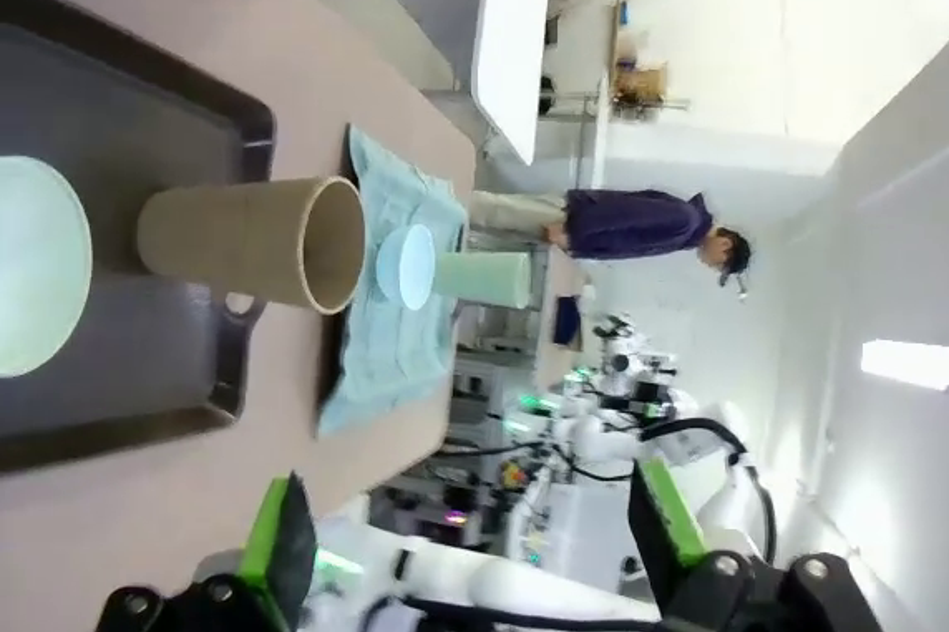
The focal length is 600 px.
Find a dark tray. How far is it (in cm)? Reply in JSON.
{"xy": [97, 103], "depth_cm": 32.6}
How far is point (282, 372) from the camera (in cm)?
60.0
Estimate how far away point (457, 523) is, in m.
3.155
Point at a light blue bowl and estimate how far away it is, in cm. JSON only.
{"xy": [403, 259], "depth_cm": 73.8}
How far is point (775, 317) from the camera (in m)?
4.891
